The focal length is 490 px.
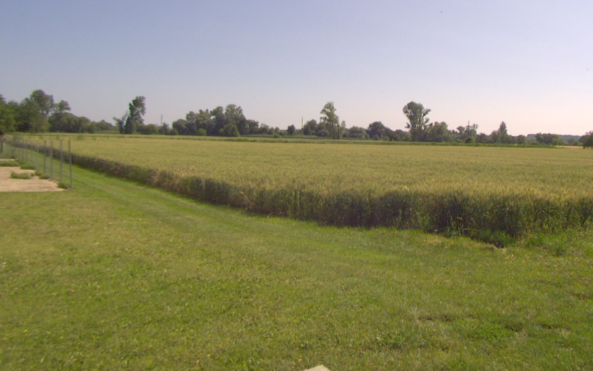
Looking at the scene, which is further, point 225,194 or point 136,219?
point 225,194

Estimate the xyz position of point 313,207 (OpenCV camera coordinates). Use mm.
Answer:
(449, 497, 12144)

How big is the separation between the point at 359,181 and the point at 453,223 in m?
4.02

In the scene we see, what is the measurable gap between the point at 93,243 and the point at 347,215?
196 inches

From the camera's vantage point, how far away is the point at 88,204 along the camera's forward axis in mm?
14589

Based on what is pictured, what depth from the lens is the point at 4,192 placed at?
1714 centimetres

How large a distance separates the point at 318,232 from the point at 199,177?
27.8 ft

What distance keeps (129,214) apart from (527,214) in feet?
30.5

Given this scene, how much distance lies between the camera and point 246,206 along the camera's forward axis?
1450cm

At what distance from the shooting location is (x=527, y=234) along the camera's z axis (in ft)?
24.8

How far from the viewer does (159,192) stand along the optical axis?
19463 millimetres

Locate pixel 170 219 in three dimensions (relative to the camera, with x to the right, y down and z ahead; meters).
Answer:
(-2.90, 0.76, 12.01)

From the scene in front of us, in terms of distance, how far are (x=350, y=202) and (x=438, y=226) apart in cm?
251

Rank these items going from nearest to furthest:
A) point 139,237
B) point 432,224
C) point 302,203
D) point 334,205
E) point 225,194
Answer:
1. point 432,224
2. point 139,237
3. point 334,205
4. point 302,203
5. point 225,194

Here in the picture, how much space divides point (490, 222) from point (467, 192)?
2.19 ft

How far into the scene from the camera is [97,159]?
30.5 meters

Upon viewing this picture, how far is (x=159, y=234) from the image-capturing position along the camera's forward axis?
9.41m

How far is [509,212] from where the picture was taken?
7718 mm

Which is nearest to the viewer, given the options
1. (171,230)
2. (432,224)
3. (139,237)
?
(432,224)

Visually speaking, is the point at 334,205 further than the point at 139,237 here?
Yes

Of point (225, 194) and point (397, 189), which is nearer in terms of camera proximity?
point (397, 189)

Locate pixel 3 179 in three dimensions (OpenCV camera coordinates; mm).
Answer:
(-12928, -299, 23519)

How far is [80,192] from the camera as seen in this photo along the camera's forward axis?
17.9m
